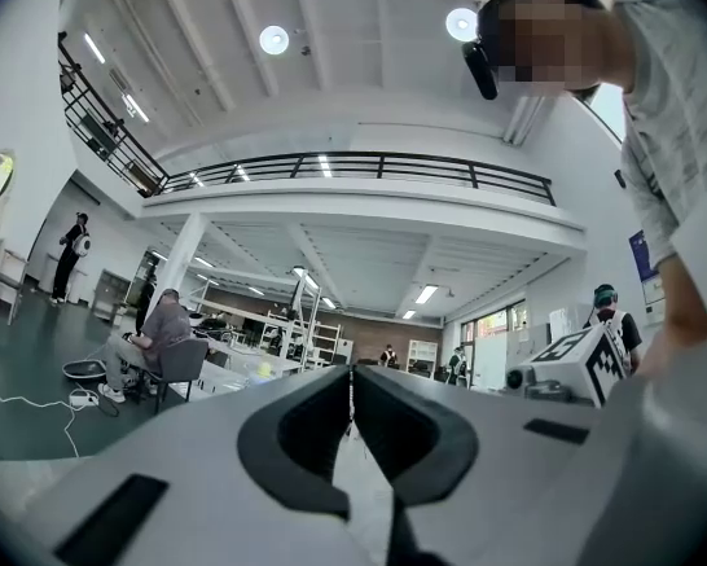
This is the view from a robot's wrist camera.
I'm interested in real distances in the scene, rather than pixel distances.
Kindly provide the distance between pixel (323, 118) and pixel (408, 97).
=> 1.78 m.
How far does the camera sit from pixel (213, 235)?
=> 3.40 m.
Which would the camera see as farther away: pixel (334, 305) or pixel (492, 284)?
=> Pixel (334, 305).
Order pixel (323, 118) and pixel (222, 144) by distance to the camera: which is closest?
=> Pixel (323, 118).
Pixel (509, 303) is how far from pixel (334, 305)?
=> 4.73 m.
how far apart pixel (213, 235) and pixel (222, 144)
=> 4.40 m.
